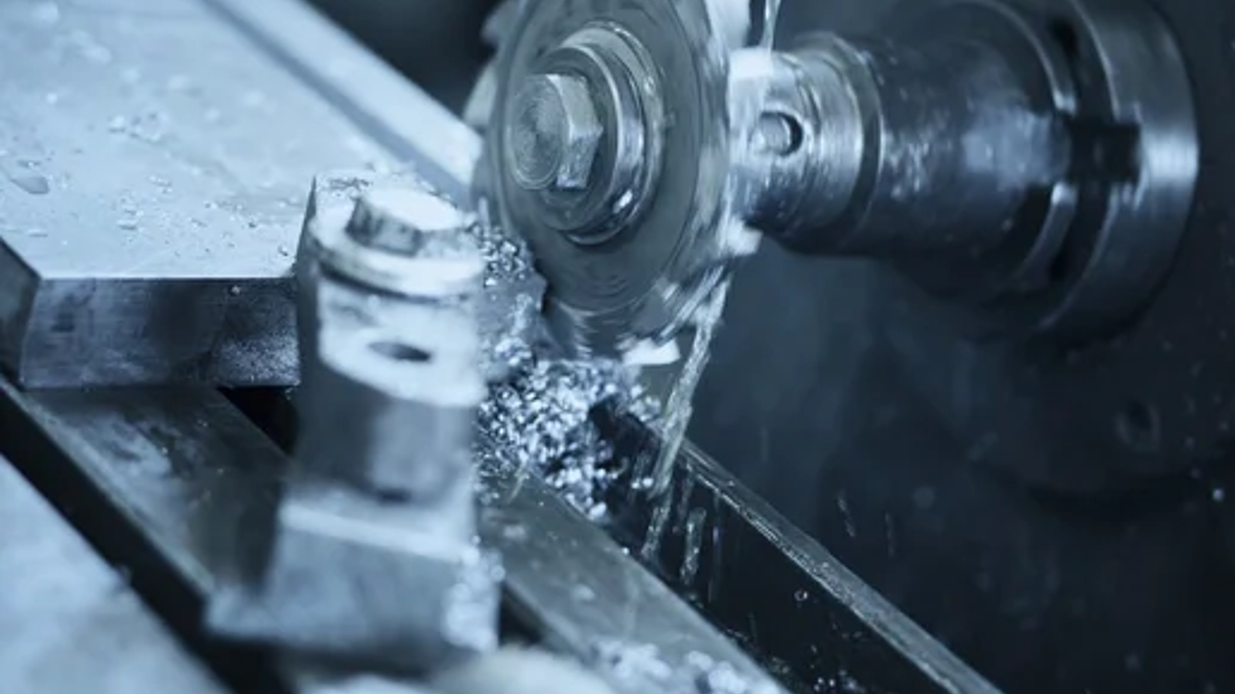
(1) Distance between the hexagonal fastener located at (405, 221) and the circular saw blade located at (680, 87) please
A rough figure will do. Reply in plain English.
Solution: Straight-line distance, the hexagonal fastener located at (405, 221) to the circular saw blade located at (680, 87): 4 inches.
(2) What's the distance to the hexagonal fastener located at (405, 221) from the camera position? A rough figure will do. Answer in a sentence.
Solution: Looking through the camera, the hexagonal fastener located at (405, 221) is about 25 inches away.
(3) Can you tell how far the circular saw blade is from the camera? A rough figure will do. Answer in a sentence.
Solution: The z-distance from the camera to the circular saw blade is 28 inches.
